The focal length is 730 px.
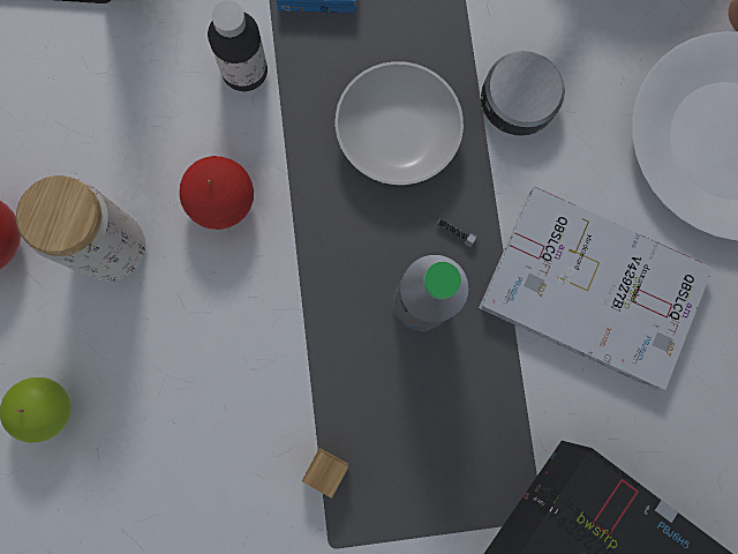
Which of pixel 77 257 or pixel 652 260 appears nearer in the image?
pixel 77 257

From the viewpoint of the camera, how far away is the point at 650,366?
74.3cm

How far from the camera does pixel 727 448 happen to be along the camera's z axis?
75.6 centimetres

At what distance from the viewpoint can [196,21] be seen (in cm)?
80.4

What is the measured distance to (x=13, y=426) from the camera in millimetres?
681

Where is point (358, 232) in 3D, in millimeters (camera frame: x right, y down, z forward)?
(-12, -47, 775)

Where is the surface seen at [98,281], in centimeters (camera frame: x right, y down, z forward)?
(-28.1, 0.4, 75.8)

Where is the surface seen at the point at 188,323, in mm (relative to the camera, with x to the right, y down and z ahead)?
(-187, 48, 754)

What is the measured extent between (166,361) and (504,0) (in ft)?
1.779

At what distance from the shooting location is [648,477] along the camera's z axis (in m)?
0.748

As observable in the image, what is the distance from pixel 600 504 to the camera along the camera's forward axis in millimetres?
651

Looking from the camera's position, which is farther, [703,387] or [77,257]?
[703,387]

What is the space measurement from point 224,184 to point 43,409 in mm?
272

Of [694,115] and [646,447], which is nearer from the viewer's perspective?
[646,447]

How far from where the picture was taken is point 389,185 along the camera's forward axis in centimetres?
78.4

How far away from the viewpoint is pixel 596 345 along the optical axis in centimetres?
74.4

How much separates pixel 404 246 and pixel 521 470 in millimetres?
261

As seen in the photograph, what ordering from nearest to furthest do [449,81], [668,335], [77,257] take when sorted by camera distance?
[77,257]
[668,335]
[449,81]

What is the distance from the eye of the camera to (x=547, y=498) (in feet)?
2.216

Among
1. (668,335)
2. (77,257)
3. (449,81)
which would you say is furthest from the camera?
(449,81)

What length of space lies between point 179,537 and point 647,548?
44.2cm

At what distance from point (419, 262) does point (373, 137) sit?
7.88 inches

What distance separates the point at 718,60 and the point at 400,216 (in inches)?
15.57
